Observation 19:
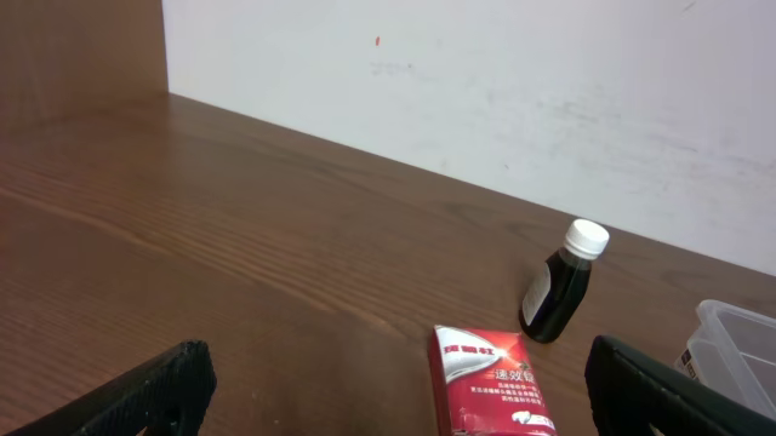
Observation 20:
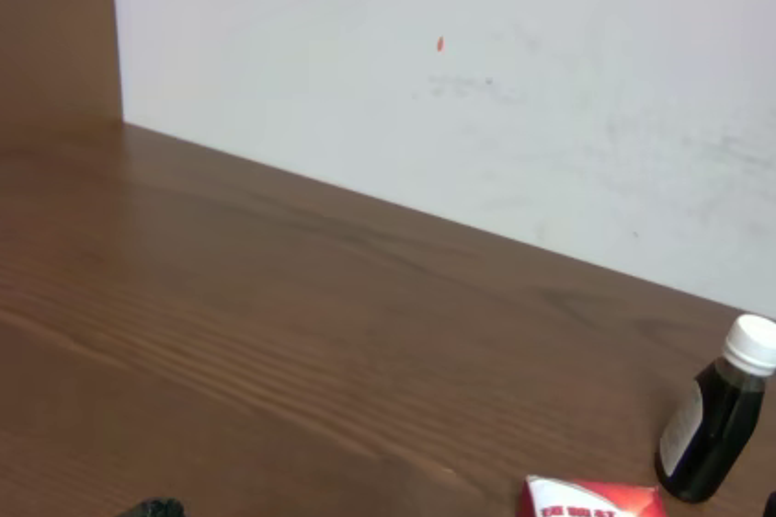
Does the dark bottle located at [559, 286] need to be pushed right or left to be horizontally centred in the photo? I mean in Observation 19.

left

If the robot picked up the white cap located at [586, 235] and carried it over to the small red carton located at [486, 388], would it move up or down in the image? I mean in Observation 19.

down

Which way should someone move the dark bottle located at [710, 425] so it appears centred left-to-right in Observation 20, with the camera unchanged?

left

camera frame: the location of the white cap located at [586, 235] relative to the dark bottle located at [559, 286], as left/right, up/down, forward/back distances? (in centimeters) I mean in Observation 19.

right: 1.3, up: 4.3 and back: 2.0

